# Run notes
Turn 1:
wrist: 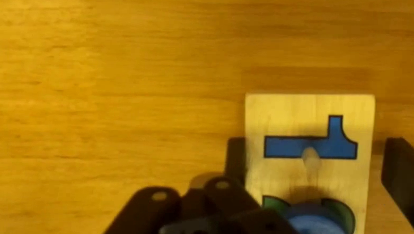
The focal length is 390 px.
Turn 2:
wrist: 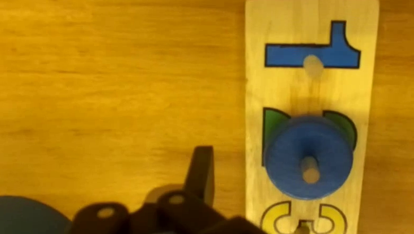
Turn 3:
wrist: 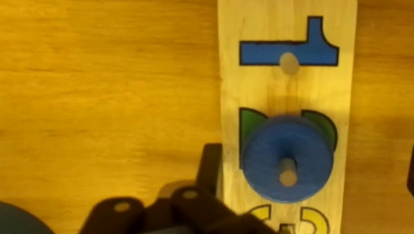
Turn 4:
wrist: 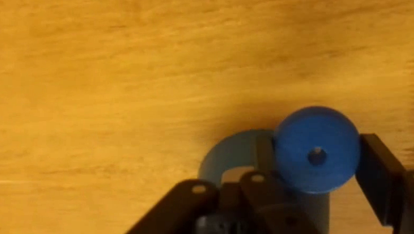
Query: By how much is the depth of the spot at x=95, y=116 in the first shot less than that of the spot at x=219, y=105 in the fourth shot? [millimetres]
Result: 29 mm
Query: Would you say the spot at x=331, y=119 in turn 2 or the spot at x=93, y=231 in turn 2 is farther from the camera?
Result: the spot at x=331, y=119 in turn 2
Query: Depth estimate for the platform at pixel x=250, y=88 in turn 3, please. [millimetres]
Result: approximately 167 mm
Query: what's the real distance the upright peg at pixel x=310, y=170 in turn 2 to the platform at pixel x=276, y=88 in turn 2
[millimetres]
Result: approximately 39 mm
